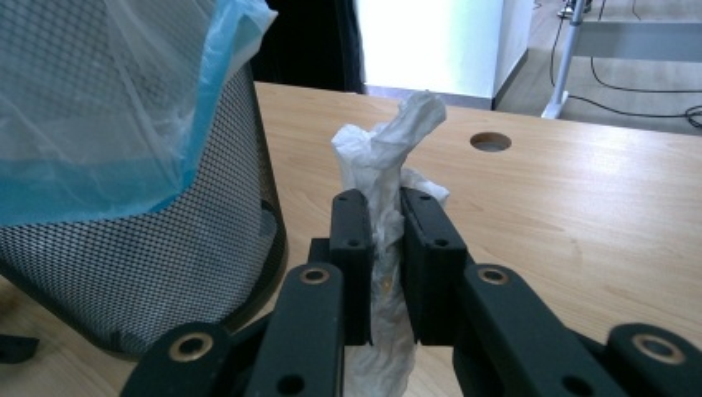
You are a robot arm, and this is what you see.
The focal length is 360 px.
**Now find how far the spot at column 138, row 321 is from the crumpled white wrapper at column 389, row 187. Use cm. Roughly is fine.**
about 23 cm

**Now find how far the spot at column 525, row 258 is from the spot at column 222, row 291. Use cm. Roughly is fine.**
about 24 cm

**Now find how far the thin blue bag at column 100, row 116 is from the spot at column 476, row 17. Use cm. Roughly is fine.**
about 173 cm

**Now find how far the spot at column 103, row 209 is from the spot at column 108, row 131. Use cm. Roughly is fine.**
about 4 cm

